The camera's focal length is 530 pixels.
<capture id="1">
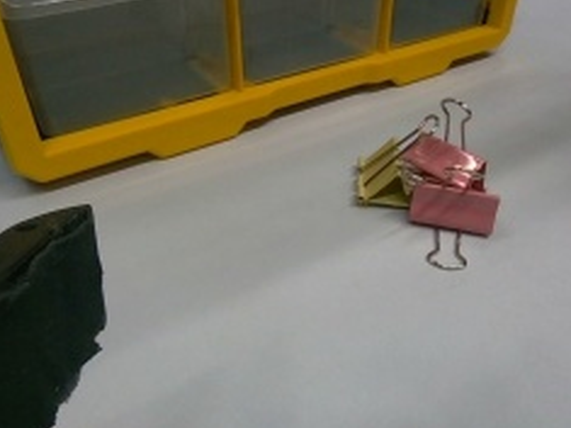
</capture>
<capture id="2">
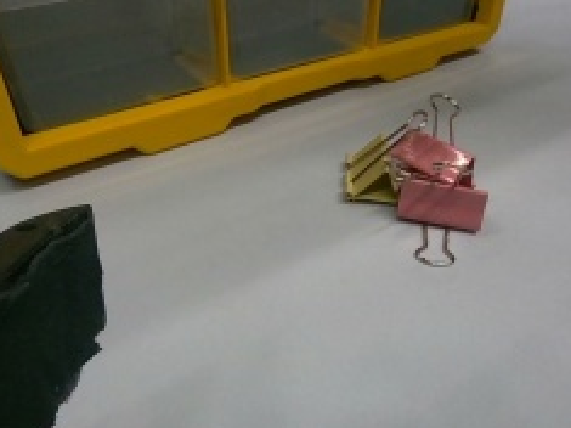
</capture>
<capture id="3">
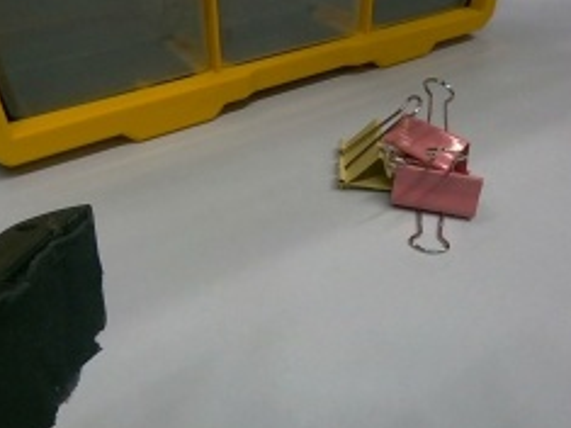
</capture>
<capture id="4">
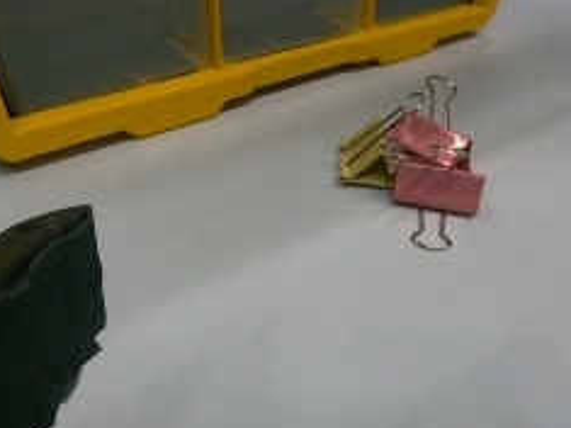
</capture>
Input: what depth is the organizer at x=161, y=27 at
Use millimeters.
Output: 293
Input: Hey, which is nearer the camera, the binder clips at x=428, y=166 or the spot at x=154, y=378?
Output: spot at x=154, y=378
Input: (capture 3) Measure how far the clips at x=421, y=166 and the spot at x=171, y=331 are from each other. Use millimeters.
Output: 138
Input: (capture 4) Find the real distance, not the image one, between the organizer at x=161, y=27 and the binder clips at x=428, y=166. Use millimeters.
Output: 164
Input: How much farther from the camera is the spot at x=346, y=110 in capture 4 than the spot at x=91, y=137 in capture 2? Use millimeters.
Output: 50
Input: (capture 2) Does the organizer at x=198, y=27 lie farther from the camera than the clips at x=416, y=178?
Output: Yes
